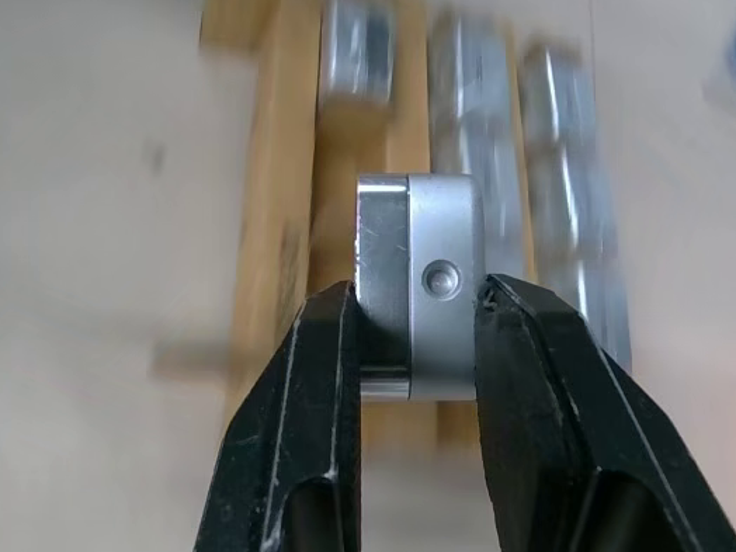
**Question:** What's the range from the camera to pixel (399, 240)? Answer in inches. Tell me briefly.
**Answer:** About 3.8 in from the camera.

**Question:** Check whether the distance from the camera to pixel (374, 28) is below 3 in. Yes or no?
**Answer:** no

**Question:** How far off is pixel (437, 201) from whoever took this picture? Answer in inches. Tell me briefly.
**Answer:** Close to 3.8 in.

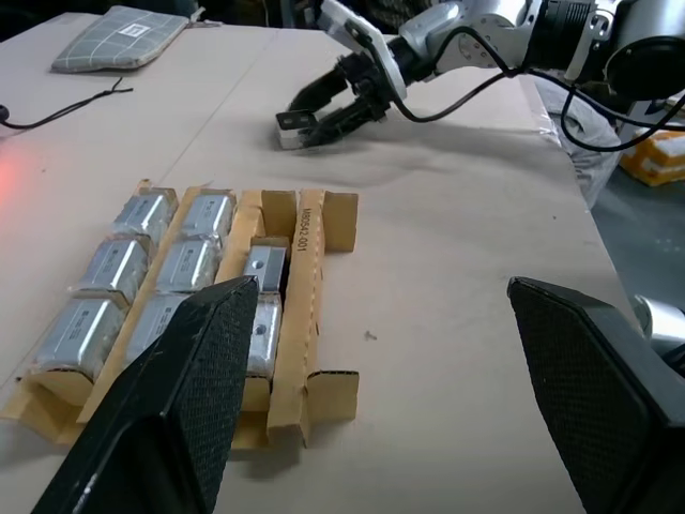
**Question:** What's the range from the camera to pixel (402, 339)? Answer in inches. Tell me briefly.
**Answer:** About 10.3 in from the camera.

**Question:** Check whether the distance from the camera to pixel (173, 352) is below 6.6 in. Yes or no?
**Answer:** yes

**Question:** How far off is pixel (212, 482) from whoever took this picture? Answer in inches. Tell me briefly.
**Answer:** Close to 2.8 in.

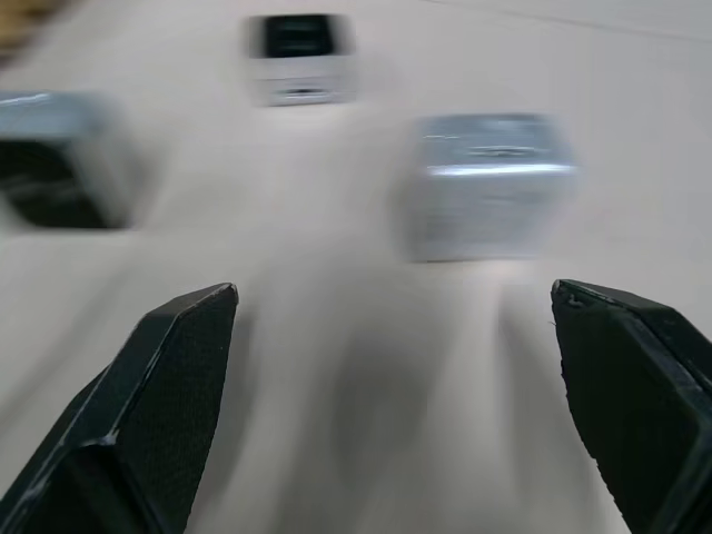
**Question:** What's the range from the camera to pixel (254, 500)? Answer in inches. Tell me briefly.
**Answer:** About 3.7 in from the camera.

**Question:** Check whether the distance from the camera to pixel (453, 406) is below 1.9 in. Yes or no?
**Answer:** no

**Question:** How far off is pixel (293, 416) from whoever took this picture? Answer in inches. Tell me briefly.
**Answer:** Close to 4.2 in.

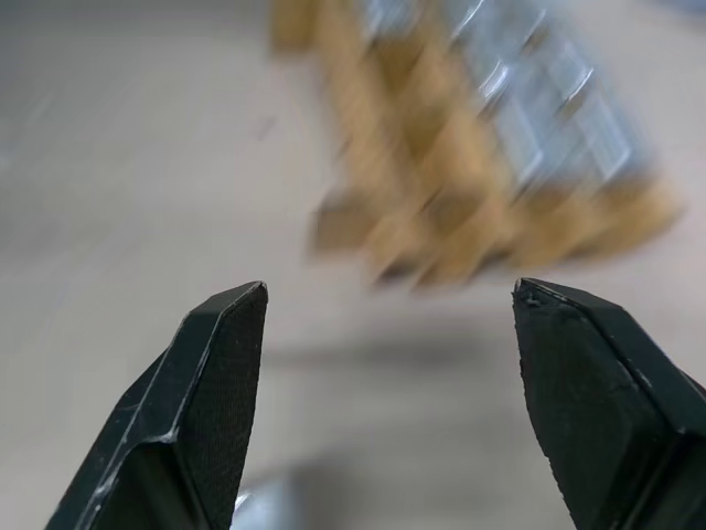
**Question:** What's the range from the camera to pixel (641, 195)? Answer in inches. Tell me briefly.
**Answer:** About 7.4 in from the camera.

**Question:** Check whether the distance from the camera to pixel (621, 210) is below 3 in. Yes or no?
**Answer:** no

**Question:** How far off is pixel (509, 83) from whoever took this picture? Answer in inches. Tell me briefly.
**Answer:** Close to 8.2 in.

